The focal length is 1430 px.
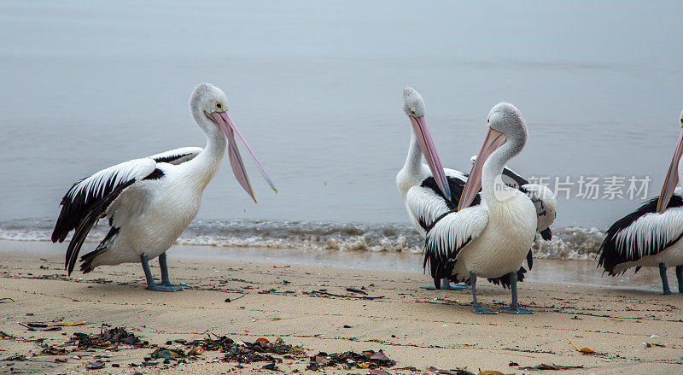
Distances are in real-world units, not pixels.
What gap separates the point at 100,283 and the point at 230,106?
83.1 ft

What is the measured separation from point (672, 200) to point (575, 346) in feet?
14.9

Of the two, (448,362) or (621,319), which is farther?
(621,319)

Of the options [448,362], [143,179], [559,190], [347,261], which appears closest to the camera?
[448,362]

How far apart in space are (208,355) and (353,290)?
4090 mm

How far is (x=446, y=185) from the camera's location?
1187 cm

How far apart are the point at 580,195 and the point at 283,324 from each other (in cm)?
1241

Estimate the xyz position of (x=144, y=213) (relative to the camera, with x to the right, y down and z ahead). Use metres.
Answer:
(-1.44, 0.19, 10.41)

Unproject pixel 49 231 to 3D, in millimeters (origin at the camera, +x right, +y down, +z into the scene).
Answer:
(-3544, 538, 17281)

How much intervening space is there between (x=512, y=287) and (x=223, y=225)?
852cm

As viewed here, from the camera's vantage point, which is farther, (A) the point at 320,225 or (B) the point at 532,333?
(A) the point at 320,225

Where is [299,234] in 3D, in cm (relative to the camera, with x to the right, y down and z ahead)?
(-51, 56, 1706)

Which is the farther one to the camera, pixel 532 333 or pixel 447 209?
pixel 447 209

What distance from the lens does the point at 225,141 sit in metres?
11.2

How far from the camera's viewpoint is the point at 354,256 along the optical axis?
51.2 feet

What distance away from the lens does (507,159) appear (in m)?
9.63

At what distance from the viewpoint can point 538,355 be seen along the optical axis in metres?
7.29

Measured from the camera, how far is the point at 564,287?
12.4 meters

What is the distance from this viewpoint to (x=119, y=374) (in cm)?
620

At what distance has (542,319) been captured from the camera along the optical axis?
9.23 meters

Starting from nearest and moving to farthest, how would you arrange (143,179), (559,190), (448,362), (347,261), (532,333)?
(448,362) < (532,333) < (143,179) < (347,261) < (559,190)

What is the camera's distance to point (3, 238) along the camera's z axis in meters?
16.8

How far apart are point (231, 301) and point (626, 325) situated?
271 cm
